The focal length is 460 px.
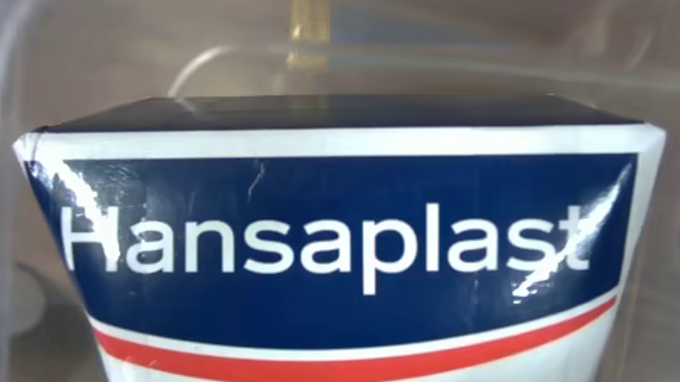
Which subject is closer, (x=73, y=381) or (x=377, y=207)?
(x=377, y=207)

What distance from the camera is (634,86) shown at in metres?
0.132

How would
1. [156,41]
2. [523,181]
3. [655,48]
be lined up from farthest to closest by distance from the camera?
[156,41], [655,48], [523,181]

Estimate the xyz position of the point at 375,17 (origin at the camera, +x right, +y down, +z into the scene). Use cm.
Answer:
(1.2, -5.9, 15.3)

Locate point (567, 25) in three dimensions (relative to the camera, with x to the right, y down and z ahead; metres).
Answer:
(0.071, -0.051, 0.136)

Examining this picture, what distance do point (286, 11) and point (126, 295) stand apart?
5.05 inches

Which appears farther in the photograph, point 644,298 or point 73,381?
point 73,381

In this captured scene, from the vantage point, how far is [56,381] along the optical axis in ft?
0.646

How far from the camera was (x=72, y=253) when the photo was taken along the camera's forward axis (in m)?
0.060

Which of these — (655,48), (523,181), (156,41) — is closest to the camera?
(523,181)

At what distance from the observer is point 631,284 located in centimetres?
13.5

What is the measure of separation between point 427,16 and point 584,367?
0.121m

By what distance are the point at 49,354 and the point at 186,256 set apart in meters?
0.183

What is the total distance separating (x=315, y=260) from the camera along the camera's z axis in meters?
0.056

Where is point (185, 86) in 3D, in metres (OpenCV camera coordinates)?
(-0.057, -0.039, 0.173)

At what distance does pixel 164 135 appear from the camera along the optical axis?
5.6 centimetres

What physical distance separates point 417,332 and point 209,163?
0.033 metres

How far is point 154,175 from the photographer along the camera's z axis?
0.187ft

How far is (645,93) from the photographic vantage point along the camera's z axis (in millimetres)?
131

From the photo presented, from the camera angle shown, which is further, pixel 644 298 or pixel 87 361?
pixel 87 361

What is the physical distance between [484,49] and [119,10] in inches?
5.42

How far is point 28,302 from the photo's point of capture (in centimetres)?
19.8
